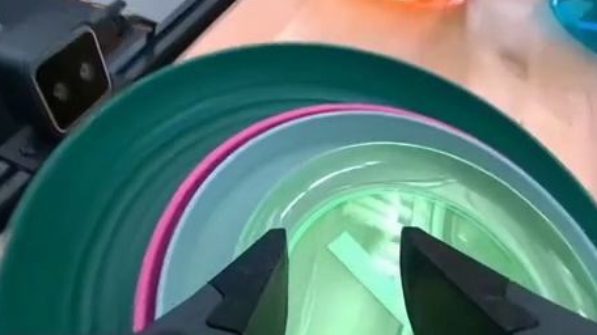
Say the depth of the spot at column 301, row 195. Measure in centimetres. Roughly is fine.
about 17 centimeters

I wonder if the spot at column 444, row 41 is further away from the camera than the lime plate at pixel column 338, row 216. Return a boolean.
true

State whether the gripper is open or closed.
The gripper is open, with a clear gap between its two dark fingers.

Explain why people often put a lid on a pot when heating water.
A lid traps heat and steam, so the water boils faster and uses less energy.

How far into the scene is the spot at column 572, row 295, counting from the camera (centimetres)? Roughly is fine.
about 17 centimeters

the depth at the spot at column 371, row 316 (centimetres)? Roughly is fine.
about 16 centimeters

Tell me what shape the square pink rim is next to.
The pink rim is actually curved and round rather than square, and it sits next to a round grey-blue dish.

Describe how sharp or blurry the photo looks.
The photo is rather soft and slightly blurry overall.

